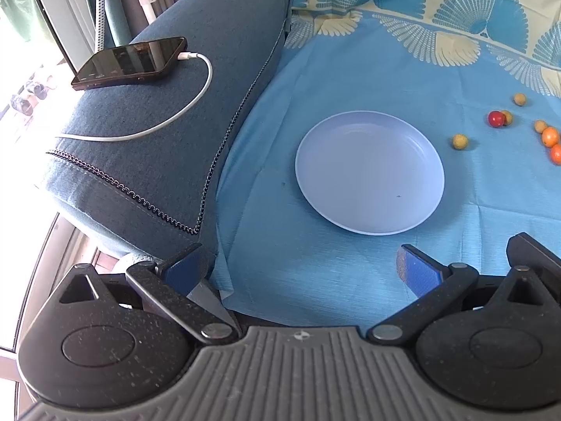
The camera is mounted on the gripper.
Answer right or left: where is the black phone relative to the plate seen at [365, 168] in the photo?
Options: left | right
left
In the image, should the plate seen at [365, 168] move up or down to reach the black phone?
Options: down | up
up
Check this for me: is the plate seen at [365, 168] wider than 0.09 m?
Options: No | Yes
Yes
